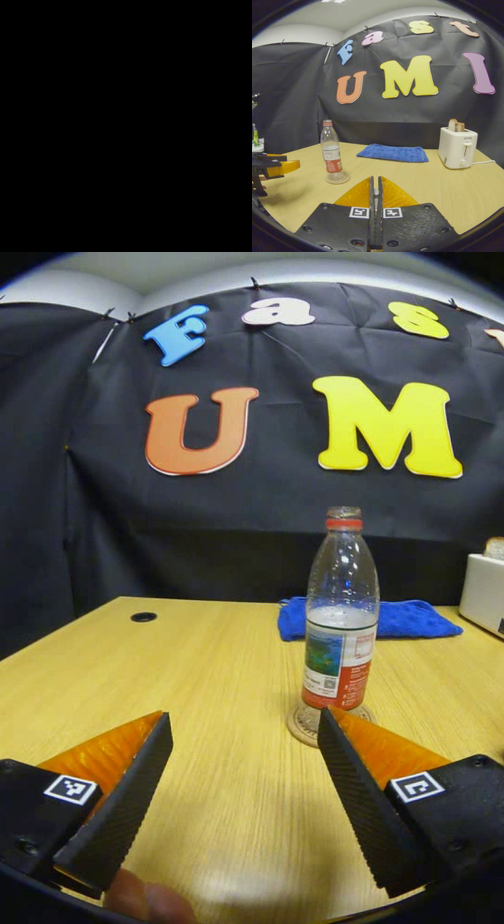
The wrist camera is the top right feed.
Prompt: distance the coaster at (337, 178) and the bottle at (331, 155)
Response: Approx. 10.3 centimeters.

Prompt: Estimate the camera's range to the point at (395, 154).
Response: Approx. 52.4 centimeters.

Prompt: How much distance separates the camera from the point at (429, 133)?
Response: Approx. 58.5 centimeters.

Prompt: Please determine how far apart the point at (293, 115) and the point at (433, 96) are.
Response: Approx. 119.6 centimeters.

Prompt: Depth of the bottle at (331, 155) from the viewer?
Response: Approx. 31.5 centimeters.

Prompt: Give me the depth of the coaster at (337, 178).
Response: Approx. 33.0 centimeters.

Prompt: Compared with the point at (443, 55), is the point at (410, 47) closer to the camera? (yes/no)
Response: No.

